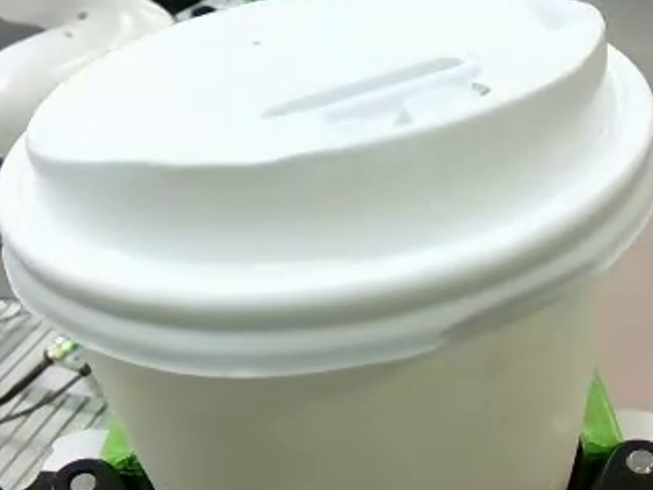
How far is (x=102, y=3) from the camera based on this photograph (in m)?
0.700

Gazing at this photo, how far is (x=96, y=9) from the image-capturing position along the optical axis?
2.294 ft

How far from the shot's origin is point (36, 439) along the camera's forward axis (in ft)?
2.537

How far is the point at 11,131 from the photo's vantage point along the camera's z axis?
2.109ft

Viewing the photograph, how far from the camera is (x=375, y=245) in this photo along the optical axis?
0.219ft

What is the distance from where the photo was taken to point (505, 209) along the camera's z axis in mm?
69
